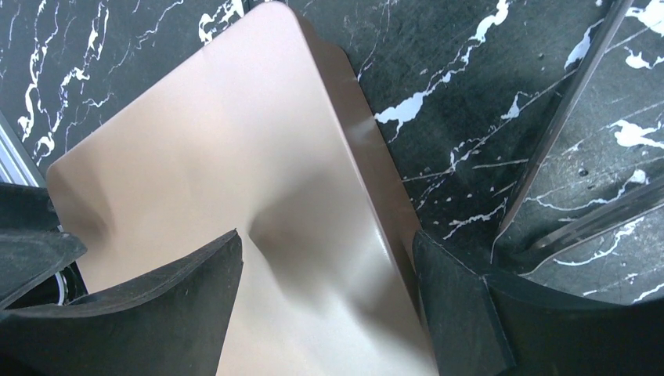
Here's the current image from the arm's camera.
please estimate depth for the lid at pixel (196, 156)
I need it in cm. Number only. 16.3
please estimate depth for the spot at pixel (90, 51)
I need it in cm. Number only. 29.1
please estimate depth for the spot at pixel (354, 92)
I need it in cm. Number only. 17.1
please estimate depth for the spot at pixel (431, 188)
I need it in cm. Number only. 18.4
please estimate depth for the spot at pixel (538, 106)
I need it in cm. Number only. 15.5
please estimate depth for the spot at pixel (180, 28)
I need it in cm. Number only. 24.0
Work out how far the spot at pixel (289, 192) is from the camera's viewpoint. I need it in cm. Number only. 14.2
Camera-to-spot at pixel (194, 118) range (cm)? Number only. 15.9
